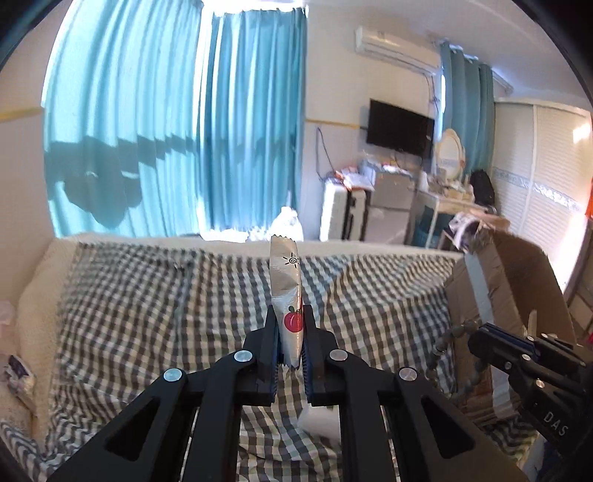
**Question:** distance camera the point at x=471, y=201
[cm] A rough figure will do.
**Answer:** Around 171 cm.

**Question:** Which is nearer to the camera, would you say: the point at x=189, y=99 or the point at x=408, y=248?
**Answer:** The point at x=408, y=248.

**Question:** Which is closest to the camera between the point at x=209, y=96 and the point at x=381, y=324?
**Answer:** The point at x=381, y=324 is the nearer one.

**Question:** How far does the point at x=290, y=446 sit from the point at x=408, y=248, in cm? A rough figure will do.
**Answer:** It's about 52 cm.

**Question:** What's the range from the camera to the point at x=290, y=446, in cm? A rough figure will do.
**Answer:** It's about 17 cm away.

**Question:** Where along the depth axis is the point at x=127, y=309, counting from the camera, in cm? A rough figure will do.
**Answer:** Somewhere near 27 cm.

